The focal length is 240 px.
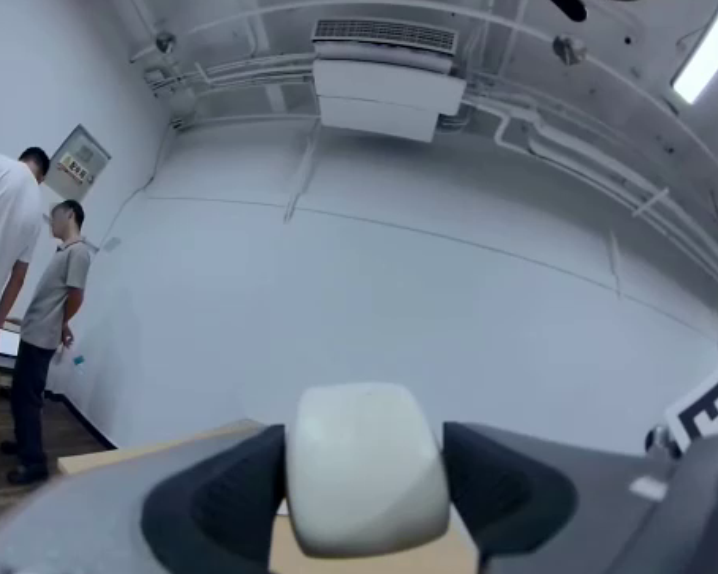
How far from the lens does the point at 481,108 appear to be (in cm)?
120.8

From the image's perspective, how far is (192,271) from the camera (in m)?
1.404

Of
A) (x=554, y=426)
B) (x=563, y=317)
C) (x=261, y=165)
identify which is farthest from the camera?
(x=261, y=165)

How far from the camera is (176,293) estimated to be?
1.348 meters

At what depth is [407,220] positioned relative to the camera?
151.9 centimetres

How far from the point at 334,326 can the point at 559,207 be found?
2.013m

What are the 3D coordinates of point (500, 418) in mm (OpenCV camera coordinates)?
(788, 705, 1087)

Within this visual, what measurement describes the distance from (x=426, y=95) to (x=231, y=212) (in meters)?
1.487

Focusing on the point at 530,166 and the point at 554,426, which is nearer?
the point at 554,426

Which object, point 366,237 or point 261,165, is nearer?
point 366,237

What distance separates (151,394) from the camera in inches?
43.67

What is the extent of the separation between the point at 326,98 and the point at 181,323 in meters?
1.742

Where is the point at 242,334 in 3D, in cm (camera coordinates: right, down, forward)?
(-66.5, 26.4, 125.7)

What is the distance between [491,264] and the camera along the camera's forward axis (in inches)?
55.58

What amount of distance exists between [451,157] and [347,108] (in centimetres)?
88.5

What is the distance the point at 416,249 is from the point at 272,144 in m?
1.484

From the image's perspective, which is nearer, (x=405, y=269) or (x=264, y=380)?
(x=264, y=380)

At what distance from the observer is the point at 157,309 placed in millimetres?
1310

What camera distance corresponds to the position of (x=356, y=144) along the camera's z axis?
1792 millimetres

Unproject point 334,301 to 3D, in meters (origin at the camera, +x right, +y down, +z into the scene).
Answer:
(-0.137, 0.079, 1.326)

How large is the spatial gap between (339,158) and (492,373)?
1.795 metres

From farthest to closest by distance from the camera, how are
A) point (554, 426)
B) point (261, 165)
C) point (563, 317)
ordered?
point (261, 165)
point (563, 317)
point (554, 426)

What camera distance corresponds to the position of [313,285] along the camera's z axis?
4.464ft
